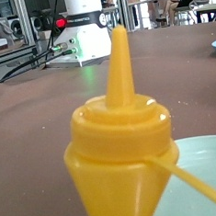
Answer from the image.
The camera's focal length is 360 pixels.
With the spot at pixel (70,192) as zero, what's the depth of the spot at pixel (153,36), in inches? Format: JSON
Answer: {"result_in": 43.2}
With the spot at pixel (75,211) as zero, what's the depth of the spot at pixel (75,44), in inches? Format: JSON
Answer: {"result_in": 30.1}
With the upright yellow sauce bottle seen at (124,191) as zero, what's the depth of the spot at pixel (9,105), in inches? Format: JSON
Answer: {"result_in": 26.1}
